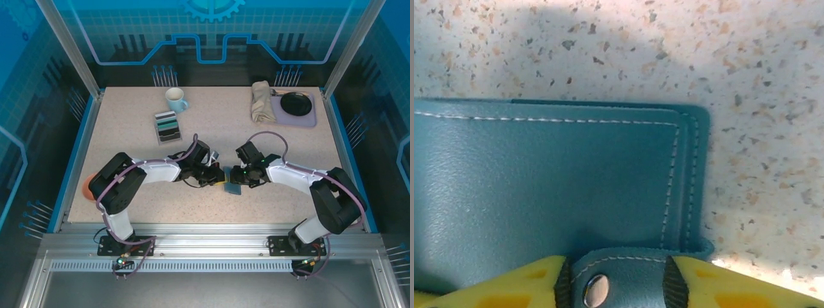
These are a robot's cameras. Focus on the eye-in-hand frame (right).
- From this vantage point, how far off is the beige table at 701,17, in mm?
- I'd say 96 millimeters.
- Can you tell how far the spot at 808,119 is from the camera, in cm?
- Roughly 9.3 centimeters.
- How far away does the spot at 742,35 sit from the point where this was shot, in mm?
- It's roughly 94 millimeters from the lens.
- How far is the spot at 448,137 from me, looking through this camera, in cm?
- Somewhere near 9.0 centimeters.
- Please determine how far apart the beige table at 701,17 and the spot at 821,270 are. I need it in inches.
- About 3.3 inches.
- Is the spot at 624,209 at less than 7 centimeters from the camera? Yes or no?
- No
